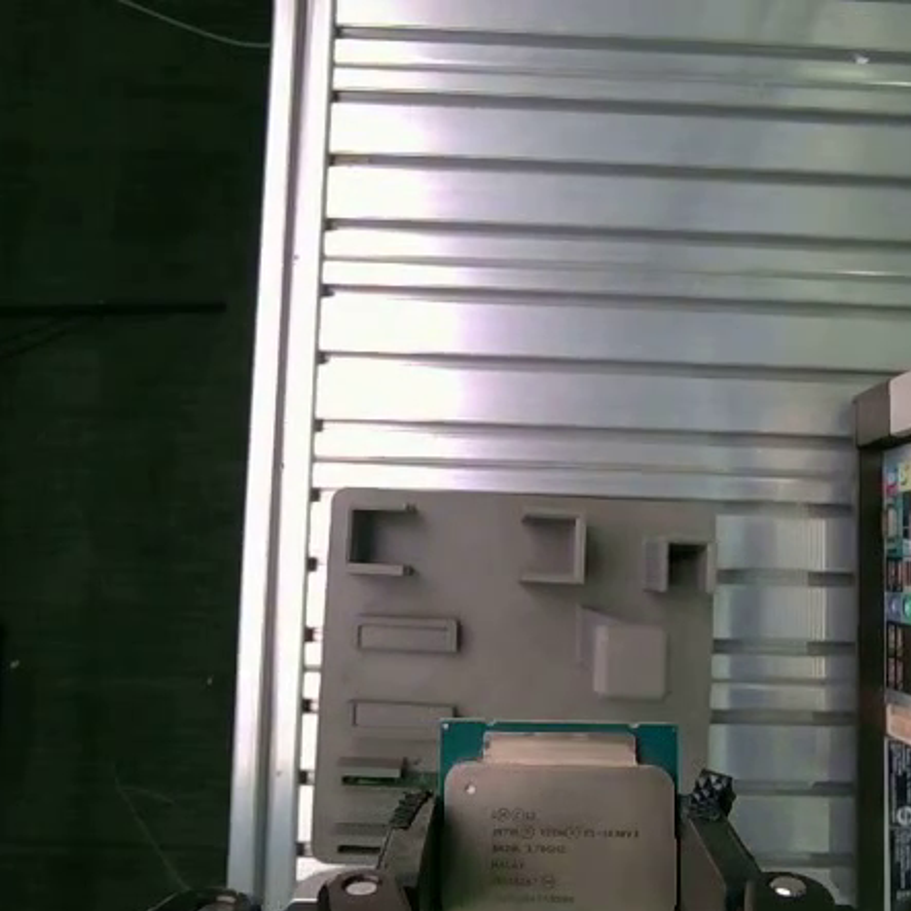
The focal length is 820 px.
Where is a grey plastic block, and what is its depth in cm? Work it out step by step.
Location: (525, 611)
Endpoints: (322, 674), (709, 685)
Span in the image = sqrt((709 - 322)^2 + (685 - 674)^2) = 387 px
Physical span: about 21.6 cm
Distance from the camera = focal length * physical span / span in the image = 820 * 21.6 / 387 = 45.8 cm
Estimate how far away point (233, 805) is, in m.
0.452
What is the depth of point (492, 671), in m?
0.454
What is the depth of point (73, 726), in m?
1.266
